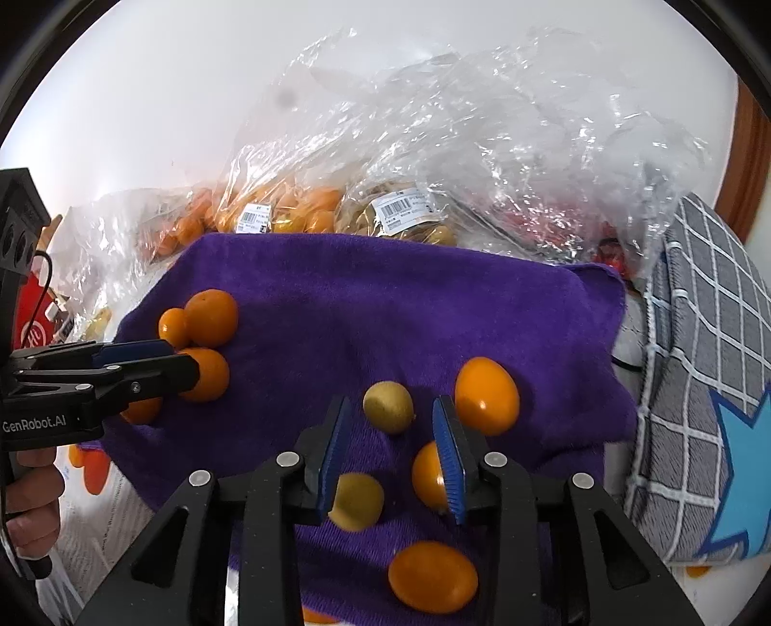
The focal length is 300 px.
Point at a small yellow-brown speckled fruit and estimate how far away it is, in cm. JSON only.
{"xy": [389, 411], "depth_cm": 13.4}
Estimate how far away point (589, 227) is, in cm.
17.8
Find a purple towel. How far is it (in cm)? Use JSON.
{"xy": [338, 314], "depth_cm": 20.3}
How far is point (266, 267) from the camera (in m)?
0.231
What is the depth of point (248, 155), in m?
0.277
